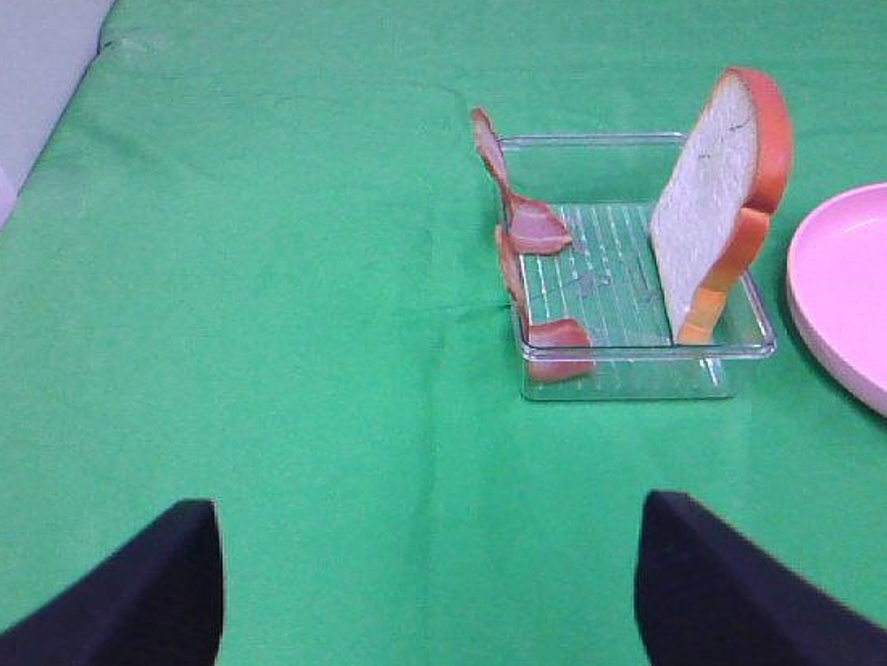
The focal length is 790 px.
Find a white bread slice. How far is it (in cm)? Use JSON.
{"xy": [728, 183], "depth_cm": 42.0}
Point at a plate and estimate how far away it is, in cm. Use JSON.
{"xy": [868, 252], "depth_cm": 51.3}
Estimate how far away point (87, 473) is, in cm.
41.4
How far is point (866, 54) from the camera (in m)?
0.69
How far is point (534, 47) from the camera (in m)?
0.70
